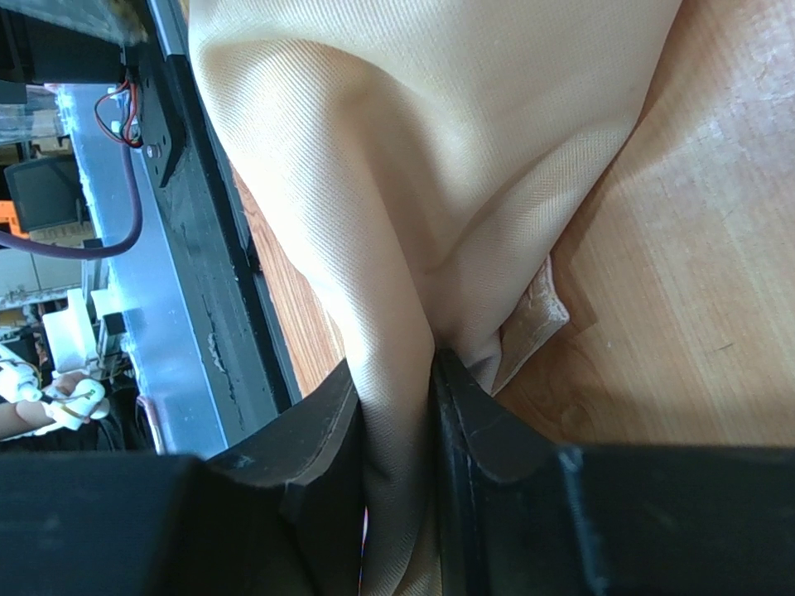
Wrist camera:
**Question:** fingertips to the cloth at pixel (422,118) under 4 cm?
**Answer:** No

